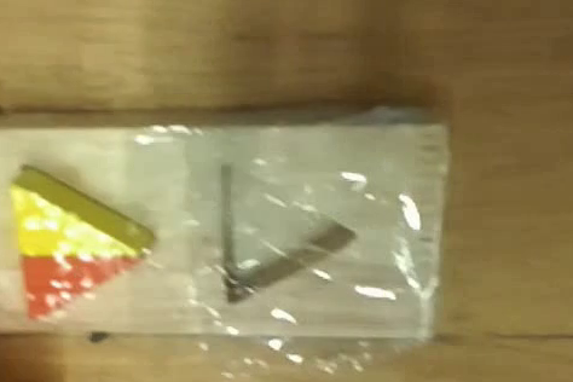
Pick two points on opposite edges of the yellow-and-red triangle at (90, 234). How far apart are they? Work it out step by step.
Actual size ≈ 2.9 cm
Endpoints: (17, 246), (140, 226)
Size in pixels = √((140 − 17)² + (246 − 226)²) = 125 px
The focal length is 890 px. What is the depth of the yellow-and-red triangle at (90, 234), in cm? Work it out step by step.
Distance = focal length × actual size ÷ size in pixels = 890 × 2.9 ÷ 125 = 20.6 cm
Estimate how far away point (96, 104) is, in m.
0.219
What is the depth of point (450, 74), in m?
0.205
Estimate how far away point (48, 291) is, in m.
0.210
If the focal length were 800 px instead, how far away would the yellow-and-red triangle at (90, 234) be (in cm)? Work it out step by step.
Distance = focal length × actual size ÷ size in pixels = 800 × 2.9 ÷ 125 = 18.6 cm
